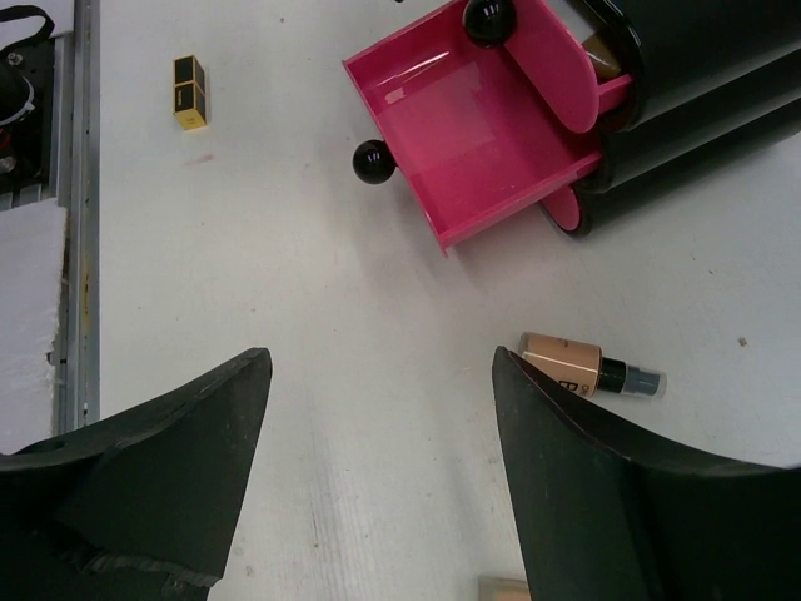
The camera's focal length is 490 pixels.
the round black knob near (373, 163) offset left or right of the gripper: left: 14 mm
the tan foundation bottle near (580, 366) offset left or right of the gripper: right: 122 mm
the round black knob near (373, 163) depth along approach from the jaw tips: 208 mm
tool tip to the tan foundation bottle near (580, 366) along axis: 91 mm
